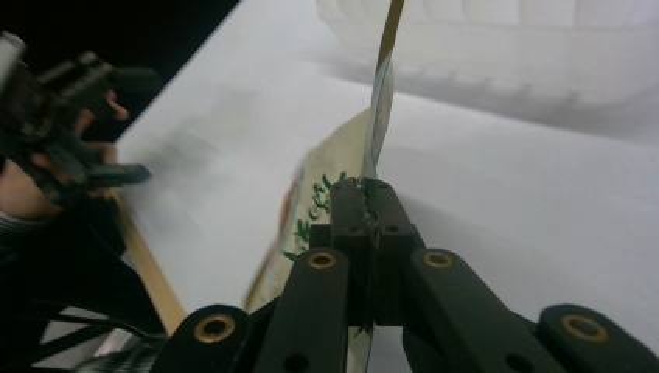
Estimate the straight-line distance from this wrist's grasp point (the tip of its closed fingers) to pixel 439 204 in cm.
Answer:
9.6

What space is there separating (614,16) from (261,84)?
0.298 metres

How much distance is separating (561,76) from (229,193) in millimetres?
252

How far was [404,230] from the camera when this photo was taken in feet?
0.268

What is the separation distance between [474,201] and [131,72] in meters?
0.310

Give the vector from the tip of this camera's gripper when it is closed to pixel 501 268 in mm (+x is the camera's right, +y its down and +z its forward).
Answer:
(73, 32, 48)

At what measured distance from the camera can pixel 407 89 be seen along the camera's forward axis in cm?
24.9

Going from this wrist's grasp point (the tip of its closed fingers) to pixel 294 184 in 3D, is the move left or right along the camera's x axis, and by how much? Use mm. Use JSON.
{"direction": "left", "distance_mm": 35}

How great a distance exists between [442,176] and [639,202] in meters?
0.088

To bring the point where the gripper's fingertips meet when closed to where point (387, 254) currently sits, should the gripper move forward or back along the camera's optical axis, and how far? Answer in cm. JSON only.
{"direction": "back", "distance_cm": 3.3}

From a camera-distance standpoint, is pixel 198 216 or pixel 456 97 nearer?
pixel 456 97

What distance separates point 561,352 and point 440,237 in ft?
0.439

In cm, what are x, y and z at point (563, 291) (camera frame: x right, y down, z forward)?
(10.0, 4.5, 14.3)

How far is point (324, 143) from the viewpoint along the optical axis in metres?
0.261

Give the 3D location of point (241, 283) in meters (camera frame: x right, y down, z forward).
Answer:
(-0.062, 0.070, 0.240)

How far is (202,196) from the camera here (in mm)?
318

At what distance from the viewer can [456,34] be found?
190mm

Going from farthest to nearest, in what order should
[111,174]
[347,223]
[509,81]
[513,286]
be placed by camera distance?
[111,174]
[509,81]
[513,286]
[347,223]

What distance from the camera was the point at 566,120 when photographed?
17.7 centimetres

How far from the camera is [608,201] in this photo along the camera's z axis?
5.93 inches

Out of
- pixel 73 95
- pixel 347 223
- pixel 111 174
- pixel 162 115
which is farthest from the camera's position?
pixel 162 115

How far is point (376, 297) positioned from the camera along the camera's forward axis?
0.080 meters

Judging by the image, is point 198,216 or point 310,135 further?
point 198,216

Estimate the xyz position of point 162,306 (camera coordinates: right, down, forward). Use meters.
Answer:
(-0.135, 0.098, 0.272)

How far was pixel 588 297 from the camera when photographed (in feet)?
0.453

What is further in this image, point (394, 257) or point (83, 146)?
point (83, 146)

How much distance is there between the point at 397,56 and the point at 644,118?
0.153 metres
